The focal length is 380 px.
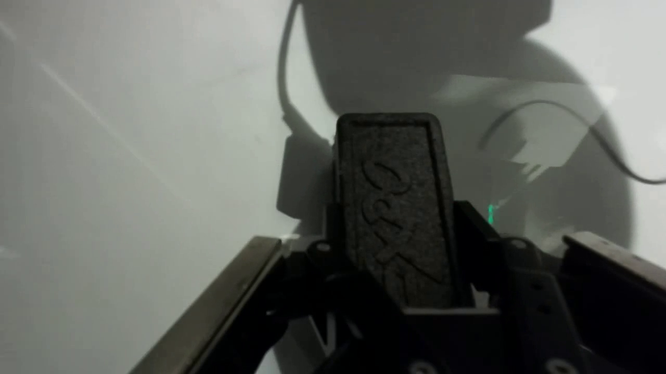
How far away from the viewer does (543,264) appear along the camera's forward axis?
0.12 m

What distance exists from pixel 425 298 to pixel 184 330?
0.09 meters

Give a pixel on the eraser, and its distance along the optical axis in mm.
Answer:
(392, 179), 162 mm

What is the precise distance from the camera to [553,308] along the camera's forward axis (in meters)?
0.09

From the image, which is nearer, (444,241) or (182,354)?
(182,354)

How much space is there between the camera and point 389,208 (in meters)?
0.15

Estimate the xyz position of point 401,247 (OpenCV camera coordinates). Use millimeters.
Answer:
(27, 23, 147)

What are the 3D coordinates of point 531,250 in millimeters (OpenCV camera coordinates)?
(64, 20, 122)

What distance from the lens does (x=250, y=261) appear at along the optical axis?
0.11 metres

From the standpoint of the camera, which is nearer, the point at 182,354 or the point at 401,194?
the point at 182,354

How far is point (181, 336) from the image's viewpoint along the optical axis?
0.09 meters

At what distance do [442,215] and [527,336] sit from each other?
3.08 inches

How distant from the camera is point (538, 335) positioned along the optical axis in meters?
0.08

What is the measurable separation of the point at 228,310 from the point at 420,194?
9.5 cm

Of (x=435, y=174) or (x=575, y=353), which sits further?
(x=435, y=174)

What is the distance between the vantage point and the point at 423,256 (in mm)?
145

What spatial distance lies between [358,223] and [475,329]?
2.65 inches

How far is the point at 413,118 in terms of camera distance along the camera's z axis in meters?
0.18
